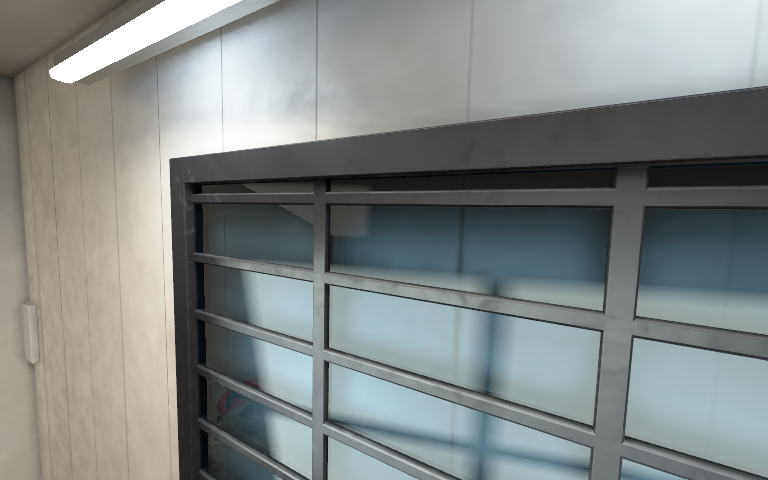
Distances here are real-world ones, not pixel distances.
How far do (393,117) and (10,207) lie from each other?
2.152 metres

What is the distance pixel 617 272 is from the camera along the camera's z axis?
1.181 feet

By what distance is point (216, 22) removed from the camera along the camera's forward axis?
0.620m

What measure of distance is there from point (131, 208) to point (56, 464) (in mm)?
1596

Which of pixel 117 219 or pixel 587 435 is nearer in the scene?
pixel 587 435

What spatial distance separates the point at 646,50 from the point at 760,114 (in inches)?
5.51

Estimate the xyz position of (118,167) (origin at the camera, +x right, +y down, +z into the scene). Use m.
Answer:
(-0.889, -0.243, 1.062)

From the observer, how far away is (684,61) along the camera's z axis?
1.163 feet

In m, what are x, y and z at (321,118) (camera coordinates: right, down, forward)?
(-0.122, -0.237, 0.617)

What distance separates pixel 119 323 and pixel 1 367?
113.1cm

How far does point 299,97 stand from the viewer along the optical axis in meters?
0.642

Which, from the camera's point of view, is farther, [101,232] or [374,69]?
[101,232]

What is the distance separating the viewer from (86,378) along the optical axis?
4.344 feet

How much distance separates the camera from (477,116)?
18.50 inches

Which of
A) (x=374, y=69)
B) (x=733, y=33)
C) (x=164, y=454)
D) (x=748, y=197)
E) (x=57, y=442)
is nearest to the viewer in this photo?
(x=748, y=197)

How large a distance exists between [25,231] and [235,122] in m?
1.746

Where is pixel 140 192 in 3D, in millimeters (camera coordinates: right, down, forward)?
(-766, -149, 996)

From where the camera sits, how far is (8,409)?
1.620 metres

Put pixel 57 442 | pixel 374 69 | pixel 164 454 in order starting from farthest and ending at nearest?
pixel 57 442
pixel 164 454
pixel 374 69

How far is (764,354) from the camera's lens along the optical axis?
306 millimetres

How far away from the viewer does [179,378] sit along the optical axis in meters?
0.829

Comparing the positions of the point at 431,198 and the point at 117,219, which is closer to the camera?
the point at 431,198

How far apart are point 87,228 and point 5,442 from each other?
1393 millimetres
